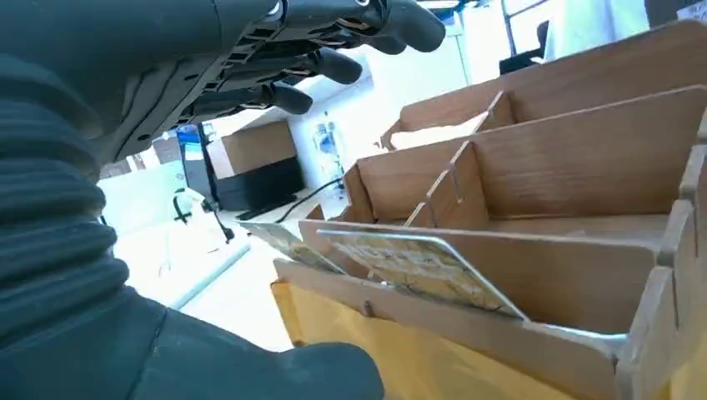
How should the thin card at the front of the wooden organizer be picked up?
Pinch it gently by its upper edge and lift it out of the slot without bending it.

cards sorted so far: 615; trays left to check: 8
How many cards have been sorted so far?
615 cards have been sorted so far.

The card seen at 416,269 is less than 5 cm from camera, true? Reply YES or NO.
NO

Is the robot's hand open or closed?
The hand is open, with its thumb spread apart from its extended fingers.

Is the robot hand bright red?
No, the robot hand is black or dark grey.

